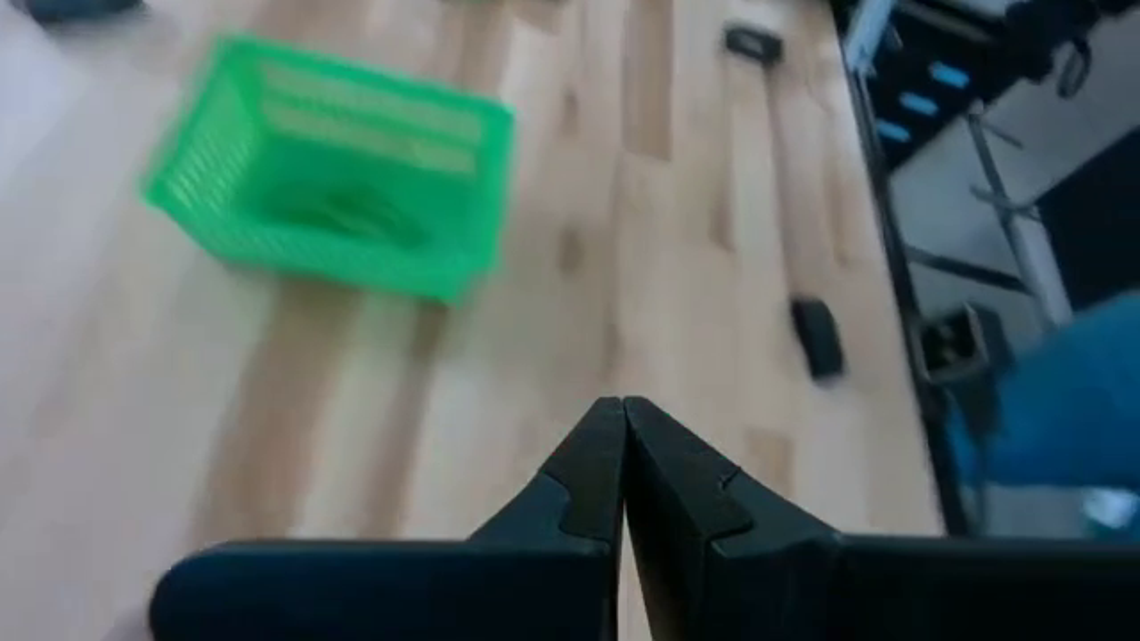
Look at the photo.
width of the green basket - 6.0 in
